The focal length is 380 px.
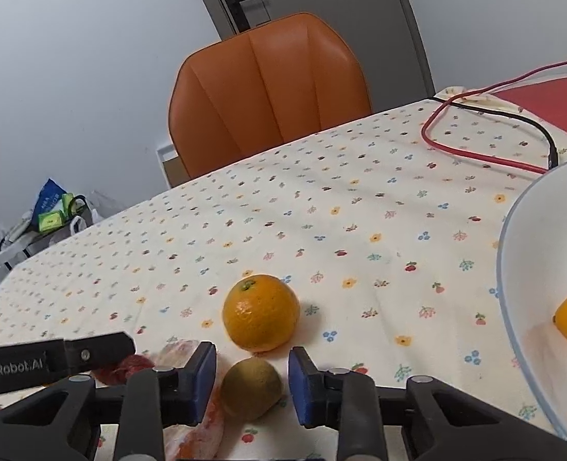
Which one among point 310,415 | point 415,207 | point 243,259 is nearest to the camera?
point 310,415

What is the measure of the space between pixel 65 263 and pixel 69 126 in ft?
5.47

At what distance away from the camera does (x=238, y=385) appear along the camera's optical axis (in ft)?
0.51

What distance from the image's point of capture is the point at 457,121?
1.179 feet

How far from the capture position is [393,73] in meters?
1.73

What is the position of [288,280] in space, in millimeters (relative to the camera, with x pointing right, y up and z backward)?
(3, -31, -239)

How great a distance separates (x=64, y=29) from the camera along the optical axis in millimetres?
1486

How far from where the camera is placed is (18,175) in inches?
71.61

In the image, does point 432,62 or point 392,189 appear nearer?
point 392,189

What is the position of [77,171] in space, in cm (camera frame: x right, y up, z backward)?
(-110.5, 34.1, -185.6)

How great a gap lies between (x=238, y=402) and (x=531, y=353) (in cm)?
11.9

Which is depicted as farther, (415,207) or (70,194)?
(70,194)

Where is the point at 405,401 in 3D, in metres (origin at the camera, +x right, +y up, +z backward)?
(0.031, -0.041, -0.085)

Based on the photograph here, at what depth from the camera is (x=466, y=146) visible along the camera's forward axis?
309mm

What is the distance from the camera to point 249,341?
7.19 inches

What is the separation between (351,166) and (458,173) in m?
0.11

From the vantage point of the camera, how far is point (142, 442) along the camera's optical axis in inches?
2.28

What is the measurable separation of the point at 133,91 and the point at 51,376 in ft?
6.05

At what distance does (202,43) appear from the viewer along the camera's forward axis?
5.320 feet

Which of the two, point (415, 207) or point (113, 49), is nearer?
point (415, 207)

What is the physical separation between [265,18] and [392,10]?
1.980 feet

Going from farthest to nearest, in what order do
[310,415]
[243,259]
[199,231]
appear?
[199,231], [243,259], [310,415]

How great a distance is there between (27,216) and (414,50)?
223.8cm
